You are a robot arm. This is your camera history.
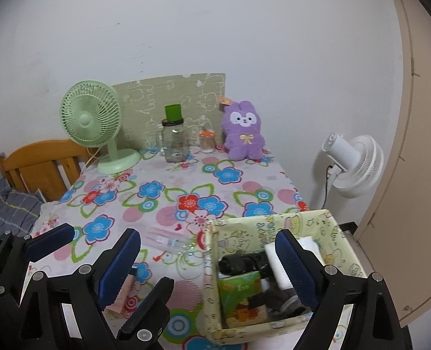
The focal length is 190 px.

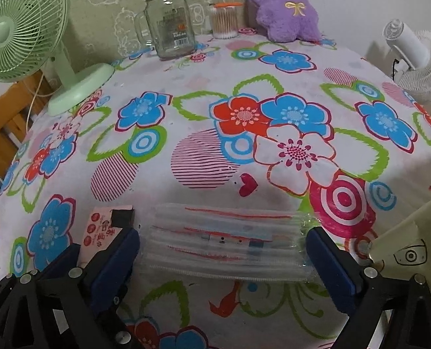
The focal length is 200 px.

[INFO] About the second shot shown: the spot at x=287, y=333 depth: 0.083m
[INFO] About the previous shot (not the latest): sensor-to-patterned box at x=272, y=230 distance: 0.257m
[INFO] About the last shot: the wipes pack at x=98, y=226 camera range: 0.135m
